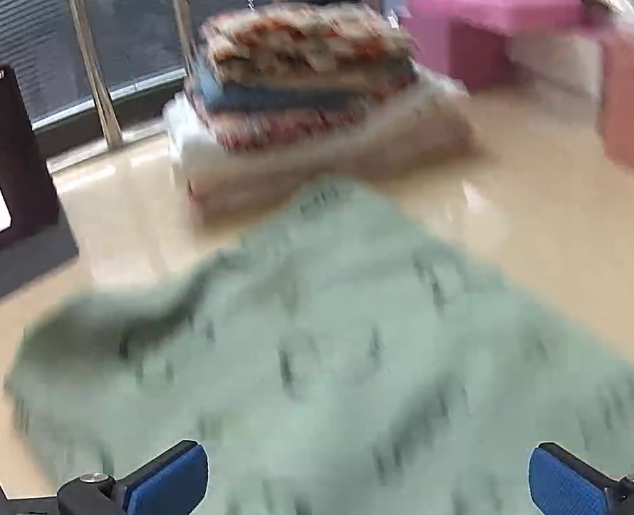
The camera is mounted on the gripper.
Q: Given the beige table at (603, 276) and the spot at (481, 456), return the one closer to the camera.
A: the spot at (481, 456)
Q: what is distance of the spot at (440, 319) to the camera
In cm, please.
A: about 28.2 cm
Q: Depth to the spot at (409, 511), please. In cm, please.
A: about 18.9 cm
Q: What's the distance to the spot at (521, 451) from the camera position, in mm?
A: about 200 mm
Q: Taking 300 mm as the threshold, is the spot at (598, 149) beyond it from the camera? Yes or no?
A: yes
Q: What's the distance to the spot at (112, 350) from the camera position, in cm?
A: about 30.6 cm
